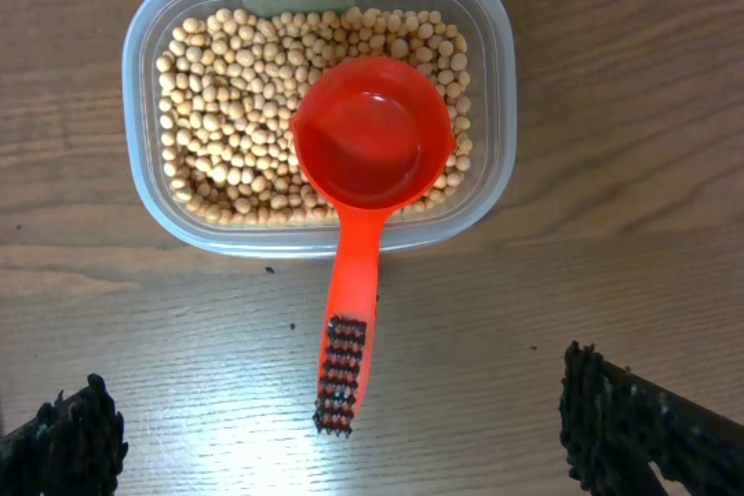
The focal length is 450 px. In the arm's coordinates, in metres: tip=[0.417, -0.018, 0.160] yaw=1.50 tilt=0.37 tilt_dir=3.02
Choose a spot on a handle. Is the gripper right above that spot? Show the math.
Handle: pixel (357, 262)
Going straight down, the gripper lands at: (320, 317)
Offset right in the image ≈ 0.014 m
Offset up in the image ≈ 0.023 m
Image right, in the arm's axes = (cos(yaw), sin(yaw)) = (cos(1.50), sin(1.50)) = (0.071, 0.997)
Image up, in the arm's axes = (-sin(yaw), cos(yaw)) = (-0.997, 0.071)
Move = offset right * image right + offset up * image up = 0.014 * (0.071, 0.997) + 0.023 * (-0.997, 0.071) = (-0.022, 0.016) m
Goal = tip + move = (0.417, -0.018) + (-0.022, 0.016) = (0.395, -0.002) m
Length of the move = sqrt((-0.022)^2 + 0.016^2) = 0.027 m
Lined up (within 0.02 m)? 0.027 >= 0.02, so no
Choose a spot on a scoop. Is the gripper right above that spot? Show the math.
Scoop: pixel (372, 131)
Going straight down, the gripper lands at: (320, 317)
Offset right in the image ≈ 0.021 m
Offset up in the image ≈ 0.079 m
Image right, in the arm's axes = (cos(yaw), sin(yaw)) = (cos(1.50), sin(1.50)) = (0.071, 0.997)
Image up, in the arm's axes = (-sin(yaw), cos(yaw)) = (-0.997, 0.071)
Move = offset right * image right + offset up * image up = 0.021 * (0.071, 0.997) + 0.079 * (-0.997, 0.071) = (-0.077, 0.027) m
Goal = tip + move = (0.417, -0.018) + (-0.077, 0.027) = (0.340, 0.009) m
Length of the move = sqrt((-0.077)^2 + 0.027^2) = 0.082 m
Lined up (within 0.02 m)? 0.082 >= 0.02, so no
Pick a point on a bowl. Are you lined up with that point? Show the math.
Bowl: pixel (415, 229)
Going straight down, the gripper lands at: (320, 317)
Offset right in the image ≈ 0.042 m
Offset up in the image ≈ 0.036 m
Image right, in the arm's axes = (cos(yaw), sin(yaw)) = (cos(1.50), sin(1.50)) = (0.071, 0.997)
Image up, in the arm's axes = (-sin(yaw), cos(yaw)) = (-0.997, 0.071)
Move = offset right * image right + offset up * image up = 0.042 * (0.071, 0.997) + 0.036 * (-0.997, 0.071) = (-0.033, 0.044) m
Goal = tip + move = (0.417, -0.018) + (-0.033, 0.044) = (0.384, 0.026) m
Length of the move = sqrt((-0.033)^2 + 0.044^2) = 0.055 m
Lined up (within 0.02 m)? 0.055 >= 0.02, so no
